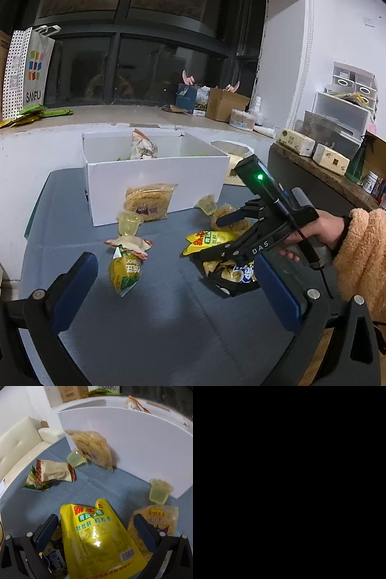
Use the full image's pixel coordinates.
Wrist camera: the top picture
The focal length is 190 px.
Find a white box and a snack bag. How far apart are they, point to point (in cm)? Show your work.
White box: pixel (156, 179), depth ≈ 32.5 cm
Snack bag: pixel (144, 145), depth ≈ 38.1 cm
Offset across the image ≈ 8.3 cm
Depth offset = 38.1 − 32.5 = 5.6 cm
Total distance = √(offset across the image² + depth offset²) = √(8.3² + 5.6²) = 10.0 cm
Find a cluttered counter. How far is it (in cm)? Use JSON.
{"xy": [334, 182], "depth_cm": 48.9}
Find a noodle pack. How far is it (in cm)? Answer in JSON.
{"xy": [149, 201], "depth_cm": 31.4}
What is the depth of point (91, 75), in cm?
78.4
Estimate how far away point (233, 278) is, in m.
0.223
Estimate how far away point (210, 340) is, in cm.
18.0
